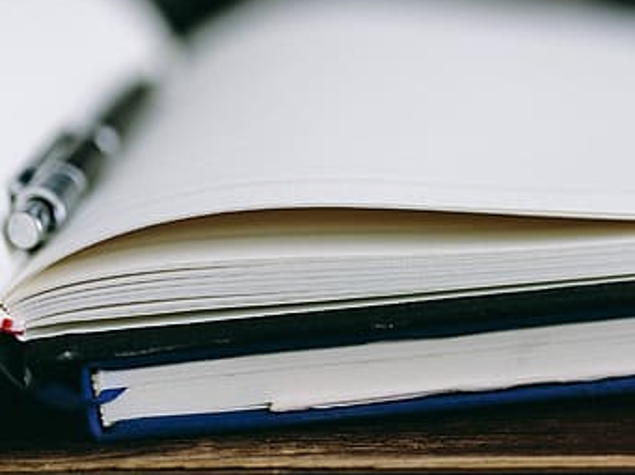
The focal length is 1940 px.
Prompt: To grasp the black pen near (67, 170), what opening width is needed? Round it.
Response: 1 centimetre

